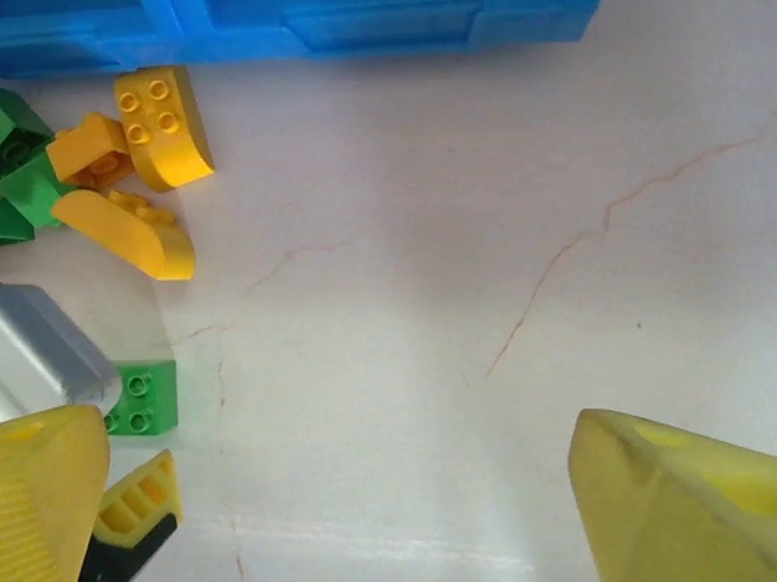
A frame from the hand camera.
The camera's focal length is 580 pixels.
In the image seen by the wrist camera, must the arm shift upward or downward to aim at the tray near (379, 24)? up
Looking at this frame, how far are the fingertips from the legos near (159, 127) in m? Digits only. 0.204
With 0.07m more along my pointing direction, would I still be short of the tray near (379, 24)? Yes.
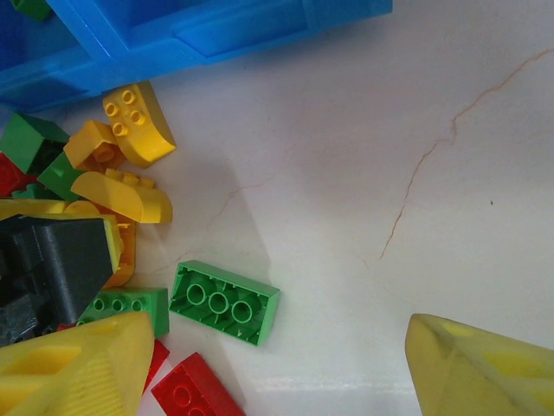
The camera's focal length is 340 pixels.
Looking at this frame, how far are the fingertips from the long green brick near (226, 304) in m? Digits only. 0.116
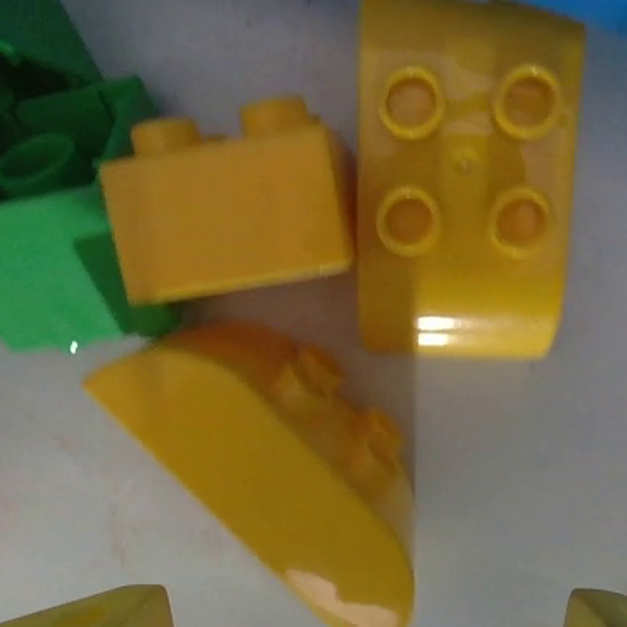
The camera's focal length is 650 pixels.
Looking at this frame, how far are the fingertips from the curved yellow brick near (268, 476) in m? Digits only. 0.025
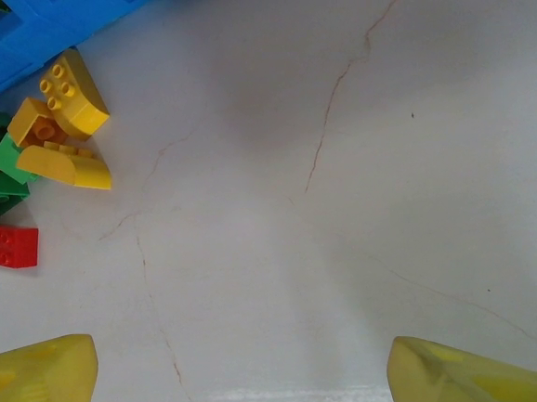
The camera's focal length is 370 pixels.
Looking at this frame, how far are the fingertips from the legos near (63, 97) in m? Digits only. 0.240
